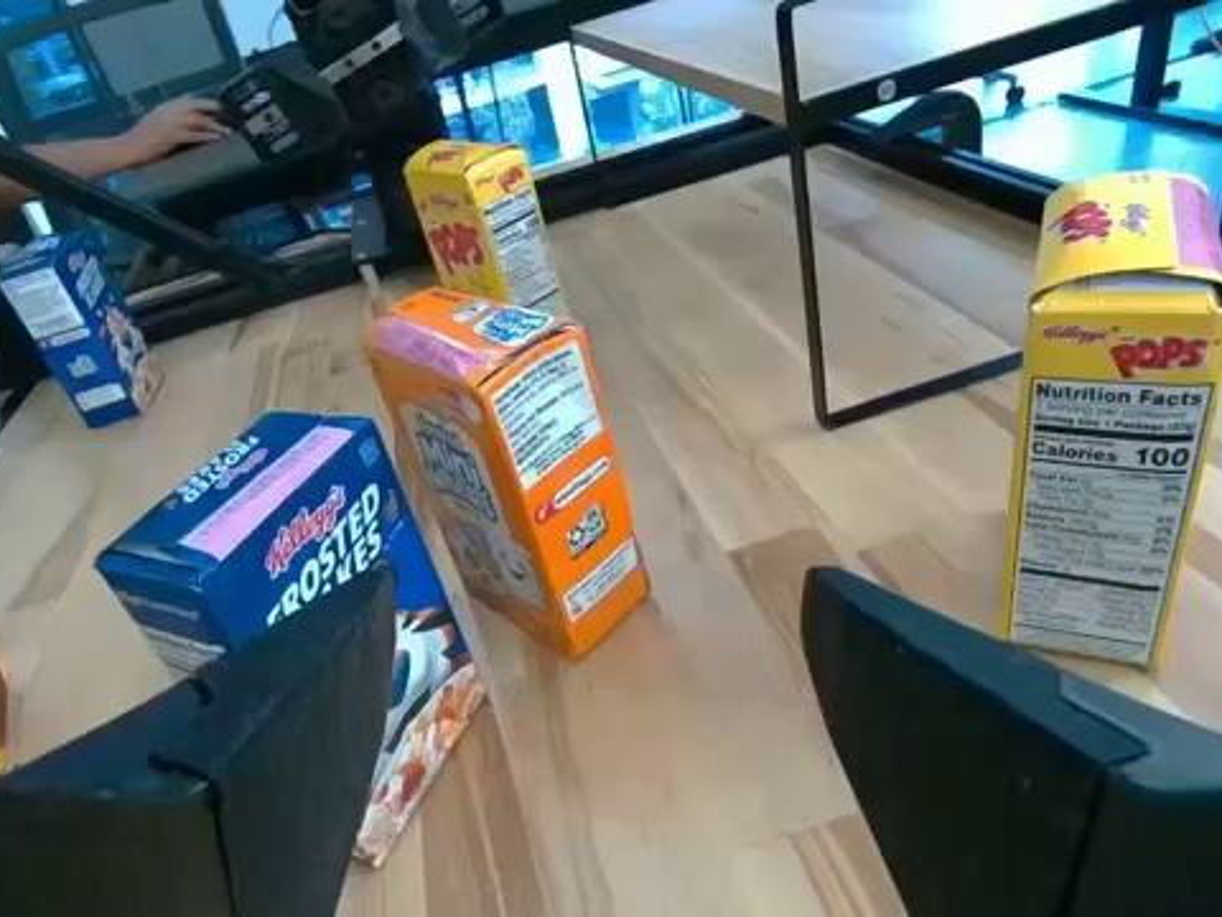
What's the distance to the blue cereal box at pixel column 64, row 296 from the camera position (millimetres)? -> Somewhere near 547 mm.
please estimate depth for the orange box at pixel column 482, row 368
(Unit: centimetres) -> It's 24.6 cm away.
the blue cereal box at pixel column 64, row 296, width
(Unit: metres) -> 0.068 m or so.
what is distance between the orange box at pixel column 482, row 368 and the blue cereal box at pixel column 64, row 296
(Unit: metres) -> roughly 0.430 m
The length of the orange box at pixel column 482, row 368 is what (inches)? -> My estimate is 5.3 in.
